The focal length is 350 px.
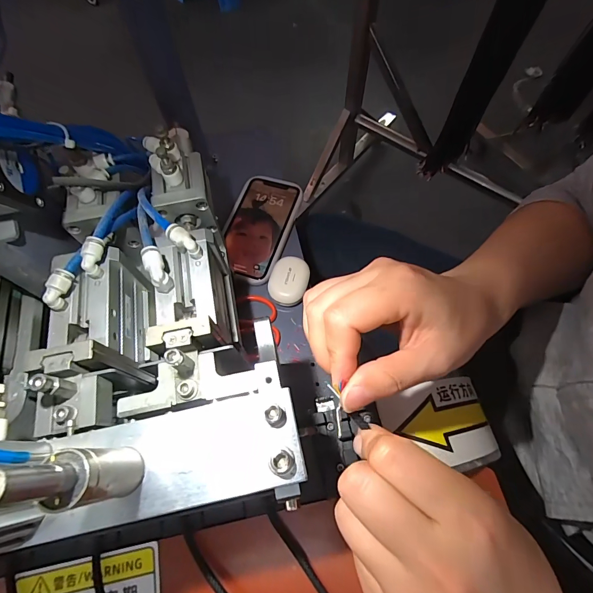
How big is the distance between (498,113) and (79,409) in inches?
73.04

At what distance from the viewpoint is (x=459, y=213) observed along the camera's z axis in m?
1.247

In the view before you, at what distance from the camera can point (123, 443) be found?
0.158 m

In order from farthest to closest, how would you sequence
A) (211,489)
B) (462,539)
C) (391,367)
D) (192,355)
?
(192,355) > (391,367) > (211,489) > (462,539)

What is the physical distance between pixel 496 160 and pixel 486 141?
3.82 inches

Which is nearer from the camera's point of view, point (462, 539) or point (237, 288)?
point (462, 539)

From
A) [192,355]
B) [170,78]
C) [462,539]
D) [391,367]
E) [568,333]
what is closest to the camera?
[462,539]

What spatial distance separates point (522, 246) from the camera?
258 millimetres

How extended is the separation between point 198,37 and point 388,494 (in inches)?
77.48

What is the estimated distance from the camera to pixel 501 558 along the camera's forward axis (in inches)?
5.11

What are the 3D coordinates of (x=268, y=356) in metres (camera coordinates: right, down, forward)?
(-0.017, 0.037, 0.217)

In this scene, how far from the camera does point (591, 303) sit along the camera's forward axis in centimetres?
23.0

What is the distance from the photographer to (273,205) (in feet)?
1.498

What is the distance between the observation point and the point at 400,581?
0.133m

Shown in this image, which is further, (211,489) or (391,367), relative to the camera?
(391,367)

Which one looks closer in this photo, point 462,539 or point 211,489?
point 462,539

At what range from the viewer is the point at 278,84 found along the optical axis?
1.845 meters

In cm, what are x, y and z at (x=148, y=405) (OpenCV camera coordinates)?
(-8.6, 6.3, 20.4)

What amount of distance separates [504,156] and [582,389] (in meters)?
1.260

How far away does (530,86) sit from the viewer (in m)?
1.471

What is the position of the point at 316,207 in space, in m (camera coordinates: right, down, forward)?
(0.073, -0.324, 1.264)

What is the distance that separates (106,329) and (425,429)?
216 millimetres

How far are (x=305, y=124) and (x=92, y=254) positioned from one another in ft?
7.105
